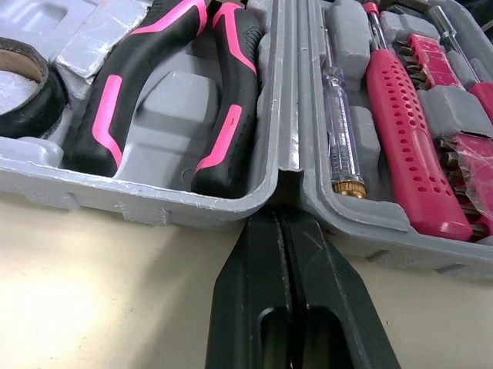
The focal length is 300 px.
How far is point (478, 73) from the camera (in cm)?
15.8
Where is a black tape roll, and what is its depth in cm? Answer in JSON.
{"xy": [31, 118], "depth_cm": 8.2}
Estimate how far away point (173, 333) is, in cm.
8.0
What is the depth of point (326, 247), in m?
0.069
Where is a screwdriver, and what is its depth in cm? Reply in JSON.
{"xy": [424, 194], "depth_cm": 9.4}
